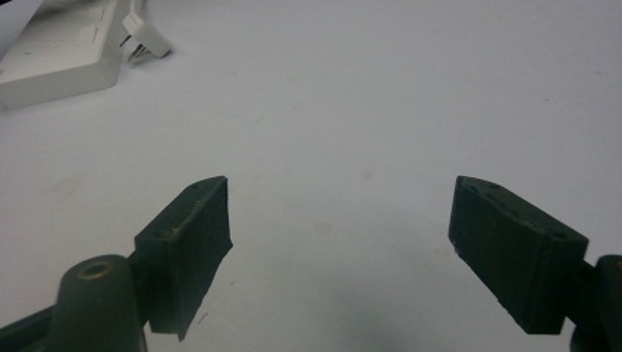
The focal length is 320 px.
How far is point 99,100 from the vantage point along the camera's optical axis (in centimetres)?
26.9

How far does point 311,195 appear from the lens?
0.181 meters

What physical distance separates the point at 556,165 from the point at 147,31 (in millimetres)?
327

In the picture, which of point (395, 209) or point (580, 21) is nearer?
point (395, 209)

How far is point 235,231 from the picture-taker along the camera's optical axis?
0.565 ft

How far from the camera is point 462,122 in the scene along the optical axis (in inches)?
8.05

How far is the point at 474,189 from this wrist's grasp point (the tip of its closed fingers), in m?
0.044

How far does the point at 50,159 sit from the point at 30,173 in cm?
1.5

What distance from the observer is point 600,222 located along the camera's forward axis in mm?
152

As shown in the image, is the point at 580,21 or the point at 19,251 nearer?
the point at 19,251

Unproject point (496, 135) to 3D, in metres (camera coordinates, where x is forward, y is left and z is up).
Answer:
(0.194, -0.114, 0.024)

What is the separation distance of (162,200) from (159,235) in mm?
138

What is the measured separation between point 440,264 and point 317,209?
0.220 feet

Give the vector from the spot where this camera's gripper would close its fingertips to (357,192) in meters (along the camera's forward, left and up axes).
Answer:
(0.067, -0.017, -0.003)

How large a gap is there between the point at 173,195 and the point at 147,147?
0.055m

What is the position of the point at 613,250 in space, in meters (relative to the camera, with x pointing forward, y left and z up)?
(0.142, -0.136, -0.033)

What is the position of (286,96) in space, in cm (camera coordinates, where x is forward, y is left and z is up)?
(24.4, 1.8, 6.1)

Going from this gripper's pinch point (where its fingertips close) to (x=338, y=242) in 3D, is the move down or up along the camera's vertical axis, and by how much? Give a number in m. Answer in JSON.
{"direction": "down", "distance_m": 0.027}

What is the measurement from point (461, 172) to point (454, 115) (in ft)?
0.163

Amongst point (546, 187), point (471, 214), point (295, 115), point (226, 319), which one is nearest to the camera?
point (471, 214)

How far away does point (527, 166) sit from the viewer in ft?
0.581

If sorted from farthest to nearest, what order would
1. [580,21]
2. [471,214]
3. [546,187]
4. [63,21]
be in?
[63,21] → [580,21] → [546,187] → [471,214]

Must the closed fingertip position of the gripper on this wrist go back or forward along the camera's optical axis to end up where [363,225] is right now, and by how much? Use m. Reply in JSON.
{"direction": "forward", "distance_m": 0.054}

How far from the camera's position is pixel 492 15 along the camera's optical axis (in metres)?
0.289

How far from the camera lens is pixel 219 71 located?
0.280 meters

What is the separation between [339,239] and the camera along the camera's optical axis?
0.532ft

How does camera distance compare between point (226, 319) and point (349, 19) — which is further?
point (349, 19)
